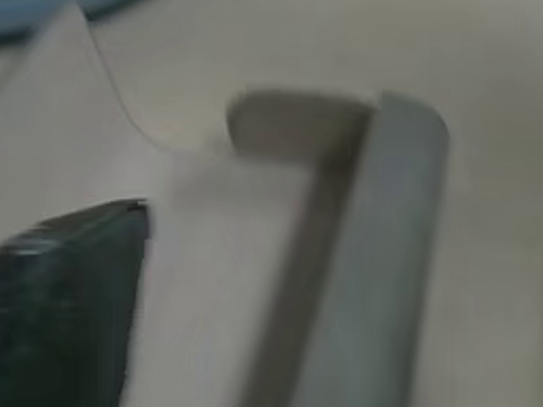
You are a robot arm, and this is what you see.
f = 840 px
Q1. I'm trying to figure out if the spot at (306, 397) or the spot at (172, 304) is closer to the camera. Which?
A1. The spot at (306, 397)

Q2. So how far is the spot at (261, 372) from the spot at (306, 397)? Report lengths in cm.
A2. 3.3 centimetres

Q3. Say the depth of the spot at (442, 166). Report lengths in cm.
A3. 18.8 centimetres

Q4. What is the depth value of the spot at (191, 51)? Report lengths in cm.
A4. 25.9 centimetres

